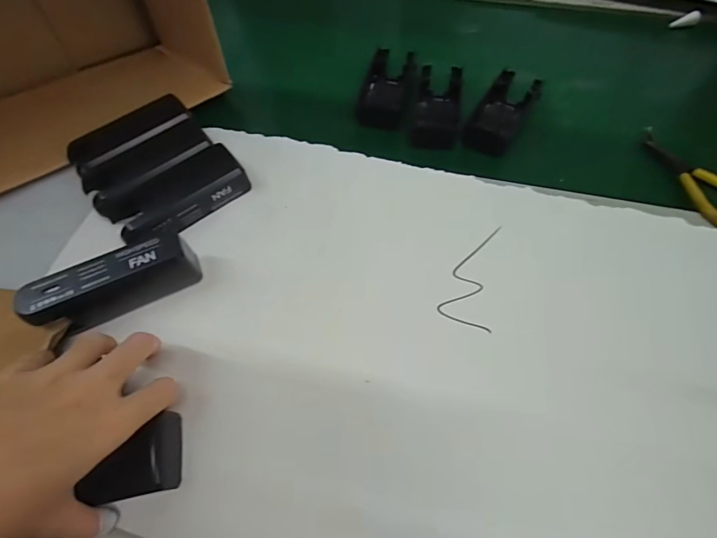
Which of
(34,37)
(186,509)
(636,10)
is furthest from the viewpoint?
(636,10)

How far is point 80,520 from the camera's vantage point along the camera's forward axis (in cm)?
19.1

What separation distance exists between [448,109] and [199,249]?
27.2 cm

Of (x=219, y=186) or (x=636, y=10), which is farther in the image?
(x=636, y=10)

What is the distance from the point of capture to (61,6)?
0.39 m

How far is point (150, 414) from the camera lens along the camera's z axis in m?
0.22

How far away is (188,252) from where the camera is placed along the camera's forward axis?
0.30m

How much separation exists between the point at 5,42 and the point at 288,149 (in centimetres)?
32.1

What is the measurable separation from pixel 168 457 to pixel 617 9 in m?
0.66

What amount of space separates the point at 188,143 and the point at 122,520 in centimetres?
27.8

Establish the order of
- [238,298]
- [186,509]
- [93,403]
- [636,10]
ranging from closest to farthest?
[93,403], [186,509], [238,298], [636,10]

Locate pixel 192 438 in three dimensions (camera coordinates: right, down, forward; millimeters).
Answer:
(-106, 108, 247)

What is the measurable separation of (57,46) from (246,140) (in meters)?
0.26

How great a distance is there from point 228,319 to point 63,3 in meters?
0.38

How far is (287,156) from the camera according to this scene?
347 mm

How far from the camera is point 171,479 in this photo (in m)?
0.23

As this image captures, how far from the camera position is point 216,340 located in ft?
0.93

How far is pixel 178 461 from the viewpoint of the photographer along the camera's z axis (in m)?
0.24

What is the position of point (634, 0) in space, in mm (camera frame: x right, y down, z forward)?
(336, -327, 470)

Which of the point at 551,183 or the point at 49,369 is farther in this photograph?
the point at 551,183

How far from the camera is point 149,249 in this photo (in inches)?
10.30

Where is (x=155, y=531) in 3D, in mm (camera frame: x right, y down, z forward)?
(-117, 151, 222)

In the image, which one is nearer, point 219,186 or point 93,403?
point 93,403
